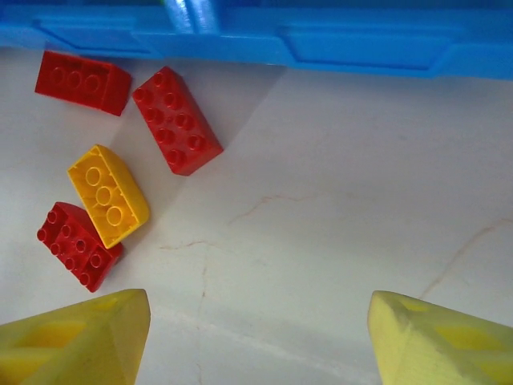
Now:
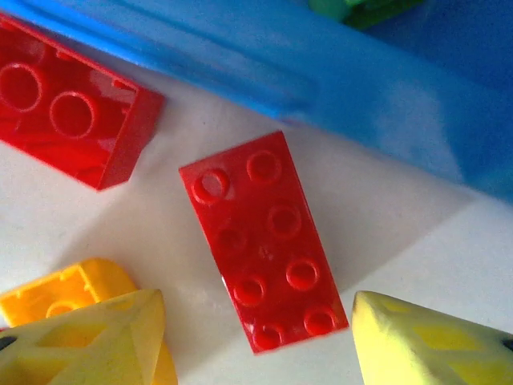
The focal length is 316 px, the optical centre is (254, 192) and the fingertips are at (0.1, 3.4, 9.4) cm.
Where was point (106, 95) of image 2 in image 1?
[102, 72]
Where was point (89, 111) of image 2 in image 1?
[97, 80]
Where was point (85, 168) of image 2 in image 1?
[98, 103]
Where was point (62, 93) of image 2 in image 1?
[88, 76]
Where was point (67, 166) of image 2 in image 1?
[92, 104]
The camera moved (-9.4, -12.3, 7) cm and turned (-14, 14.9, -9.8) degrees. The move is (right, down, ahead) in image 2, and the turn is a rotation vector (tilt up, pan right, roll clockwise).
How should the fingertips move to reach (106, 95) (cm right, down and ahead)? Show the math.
In image 1: (102, 72)
Lens distortion: small
With the camera's turn undone = (102, 72) rotated by (14, -14.9, 9.8) degrees = (-15, -109)
Parallax in y = -109 - 95 = -204 px
Pixels from centre = -109 - 192 = -301 px
Depth = (focal length × move down - pixels from centre × move ahead) / parallax = (316 × (-12.3) - (-301) × 7) / (-204) = (-3886.8 - (-2107)) / (-204) = -1779.8 / (-204) = 8.7 cm
Right of the camera = (x - centre x) × depth / focal length = (106 - 254) × 8.7 / 316 = -4.1 cm
Down from the camera = (y - centre y) × depth / focal length = (95 - 192) × 8.7 / 316 = -2.7 cm
Offset = (right, down, depth) - fingertips = (-4.1, -2.7, 8.7) - (0.1, 3.4, 9.4) = (-4.2, -6.1, -0.7) cm
Is that point where the fingertips would close? no
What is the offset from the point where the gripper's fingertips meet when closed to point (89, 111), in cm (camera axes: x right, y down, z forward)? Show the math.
In image 1: (97, 80)
Lens distortion: small
With the camera's turn undone = (97, 80) rotated by (14, -14.9, 9.8) degrees = (-23, -99)
Parallax in y = -99 - 111 = -210 px
Pixels from centre = -99 - 192 = -291 px
Depth = (focal length × move down - pixels from centre × move ahead) / parallax = (316 × (-12.3) - (-291) × 7) / (-210) = (-3886.8 - (-2037)) / (-210) = -1849.8 / (-210) = 8.8 cm
Right of the camera = (x - centre x) × depth / focal length = (89 - 254) × 8.8 / 316 = -4.6 cm
Down from the camera = (y - centre y) × depth / focal length = (111 - 192) × 8.8 / 316 = -2.3 cm
Offset = (right, down, depth) - fingertips = (-4.6, -2.3, 8.8) - (0.1, 3.4, 9.4) = (-4.7, -5.7, -0.6) cm
Is that point where the fingertips would close? no
